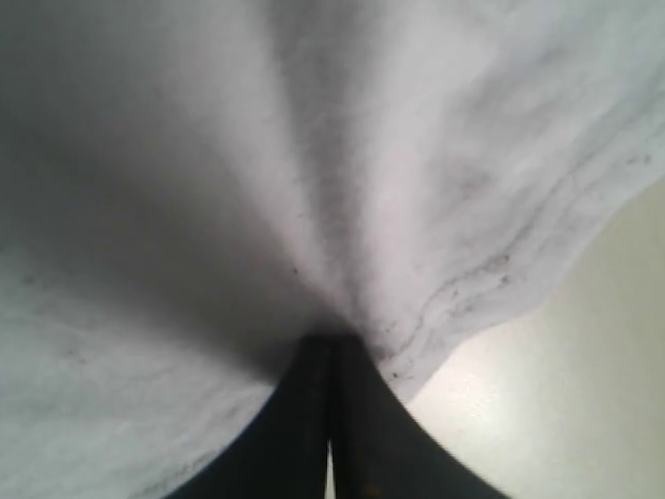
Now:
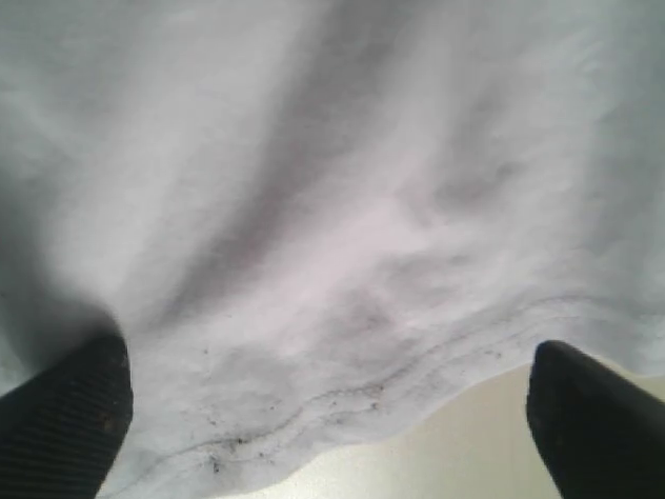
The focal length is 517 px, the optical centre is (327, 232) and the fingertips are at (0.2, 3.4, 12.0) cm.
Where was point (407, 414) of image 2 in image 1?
[549, 271]
